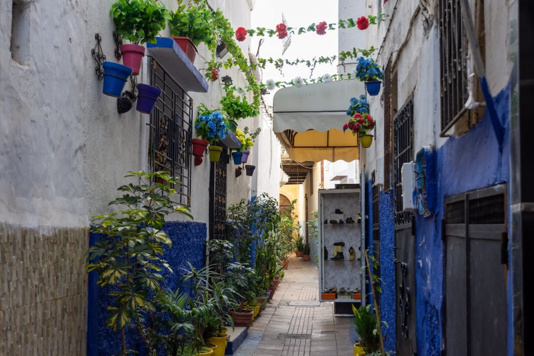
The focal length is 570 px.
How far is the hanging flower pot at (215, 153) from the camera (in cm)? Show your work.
Opposite edges: (215, 145), (215, 162)
Actual span ≈ 25.2 cm
Span in pixels = 162 − 145 = 17 px
Distance from the camera = focal length × actual span ÷ span in pixels = 570 × 25.2 ÷ 17 = 844.9 cm
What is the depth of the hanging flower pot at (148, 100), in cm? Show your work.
Opposite edges: (148, 84), (148, 114)
Actual span ≈ 25.7 cm
Span in pixels = 114 − 84 = 30 px
Distance from the camera = focal length × actual span ÷ span in pixels = 570 × 25.7 ÷ 30 = 488.3 cm
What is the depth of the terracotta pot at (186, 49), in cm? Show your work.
Opposite edges: (171, 36), (193, 63)
Actual span ≈ 36.7 cm
Span in pixels = √((193 − 171)² + (63 − 36)²) = 35 px
Distance from the camera = focal length × actual span ÷ span in pixels = 570 × 36.7 ÷ 35 = 597.7 cm
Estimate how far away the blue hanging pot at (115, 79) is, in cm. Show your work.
Opposite edges: (116, 63), (116, 97)
Actual span ≈ 25.8 cm
Span in pixels = 97 − 63 = 34 px
Distance from the camera = focal length × actual span ÷ span in pixels = 570 × 25.8 ÷ 34 = 432.5 cm
